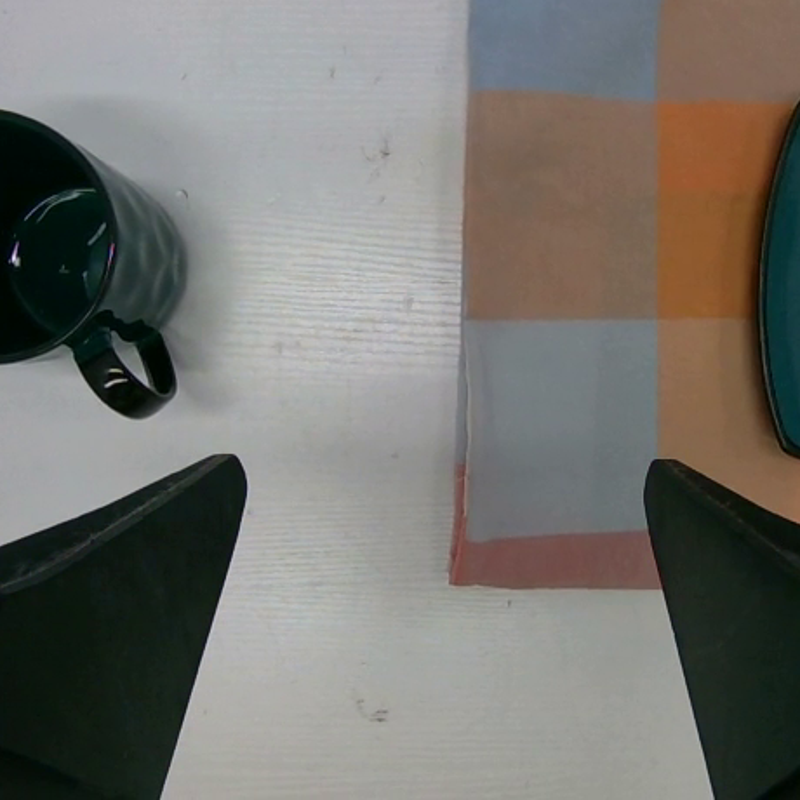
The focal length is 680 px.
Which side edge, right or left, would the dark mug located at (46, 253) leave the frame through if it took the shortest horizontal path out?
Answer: left
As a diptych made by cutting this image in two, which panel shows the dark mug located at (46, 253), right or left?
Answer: left
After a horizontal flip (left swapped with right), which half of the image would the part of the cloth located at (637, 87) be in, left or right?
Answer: left
